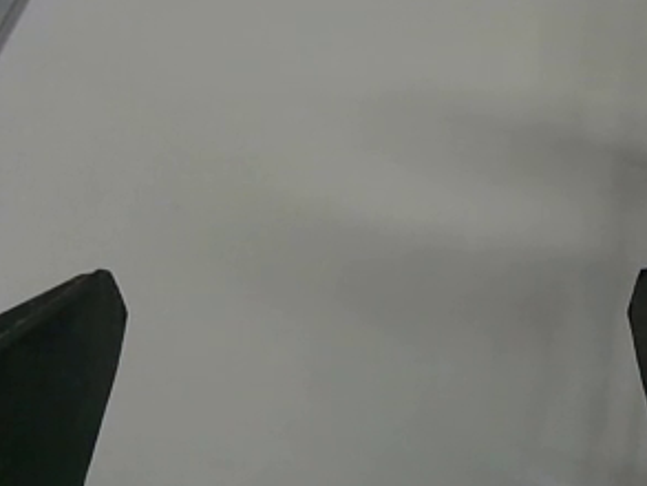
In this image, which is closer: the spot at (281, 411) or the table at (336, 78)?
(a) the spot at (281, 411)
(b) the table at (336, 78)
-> (a) the spot at (281, 411)
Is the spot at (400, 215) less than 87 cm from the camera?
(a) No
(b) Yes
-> (b) Yes
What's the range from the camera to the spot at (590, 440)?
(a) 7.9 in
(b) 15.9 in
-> (b) 15.9 in
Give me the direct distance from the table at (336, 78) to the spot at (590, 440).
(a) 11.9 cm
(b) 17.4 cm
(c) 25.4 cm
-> (c) 25.4 cm
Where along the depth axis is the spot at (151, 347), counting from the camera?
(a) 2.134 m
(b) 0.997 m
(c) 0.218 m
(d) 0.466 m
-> (d) 0.466 m
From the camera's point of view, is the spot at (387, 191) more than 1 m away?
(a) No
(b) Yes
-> (a) No
